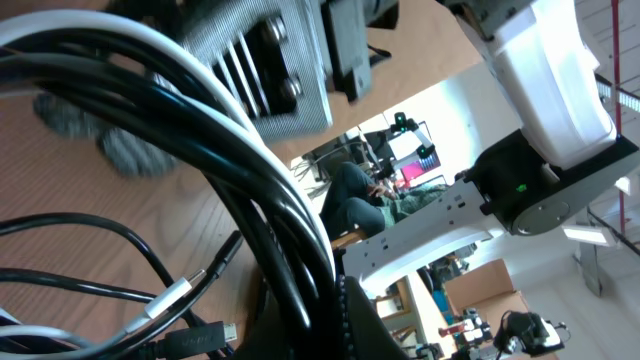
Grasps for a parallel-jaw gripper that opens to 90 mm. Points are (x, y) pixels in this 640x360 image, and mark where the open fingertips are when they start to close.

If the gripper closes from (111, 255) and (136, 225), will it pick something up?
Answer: Yes

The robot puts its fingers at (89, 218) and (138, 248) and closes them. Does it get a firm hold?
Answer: No

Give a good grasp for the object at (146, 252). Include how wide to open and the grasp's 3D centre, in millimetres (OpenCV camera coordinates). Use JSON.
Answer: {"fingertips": [[117, 253], [136, 230]], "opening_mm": 39, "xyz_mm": [-207, 65, 343]}

